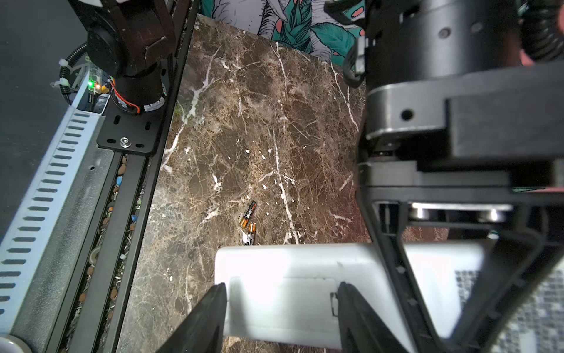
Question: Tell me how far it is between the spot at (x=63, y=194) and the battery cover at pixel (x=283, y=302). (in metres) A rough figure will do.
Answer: 0.31 m

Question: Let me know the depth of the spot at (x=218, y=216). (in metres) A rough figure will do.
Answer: 0.30 m

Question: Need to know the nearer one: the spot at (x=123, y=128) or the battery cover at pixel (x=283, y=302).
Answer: the battery cover at pixel (x=283, y=302)

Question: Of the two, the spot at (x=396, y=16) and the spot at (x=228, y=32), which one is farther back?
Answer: the spot at (x=228, y=32)

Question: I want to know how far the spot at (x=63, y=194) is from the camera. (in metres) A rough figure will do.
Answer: 0.25 m

